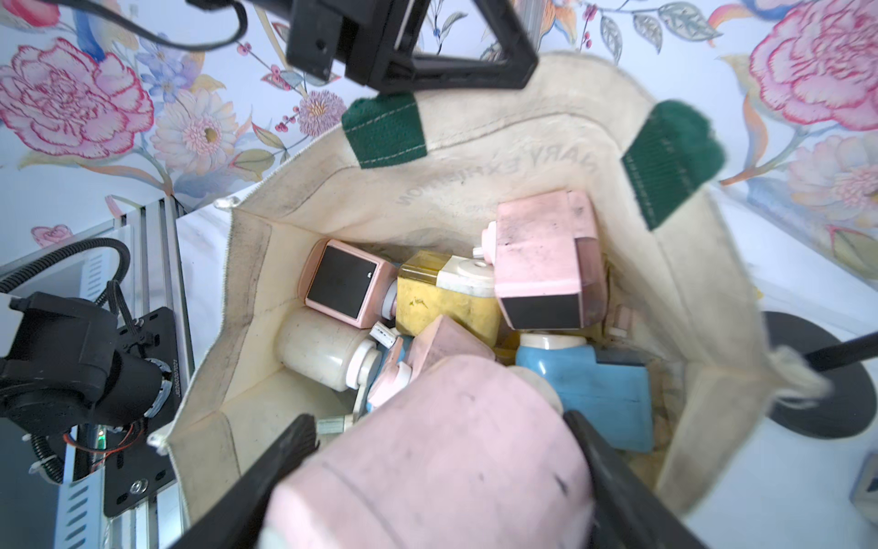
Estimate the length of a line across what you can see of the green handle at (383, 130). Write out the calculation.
Physical size ≈ 3.9 cm
Edges: (347, 138), (421, 122)
Size in the image = √((421 − 347)² + (138 − 122)²) = 76 px
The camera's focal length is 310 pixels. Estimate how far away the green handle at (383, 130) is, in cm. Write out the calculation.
Distance from the camera = focal length × physical size ÷ size in the image = 310 × 3.9 ÷ 76 = 15.9 cm
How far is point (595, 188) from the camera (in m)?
0.191
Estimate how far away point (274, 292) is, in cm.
20.9
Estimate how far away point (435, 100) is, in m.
0.152
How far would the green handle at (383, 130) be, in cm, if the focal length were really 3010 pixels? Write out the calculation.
Distance from the camera = focal length × physical size ÷ size in the image = 3010 × 3.9 ÷ 76 = 154.5 cm
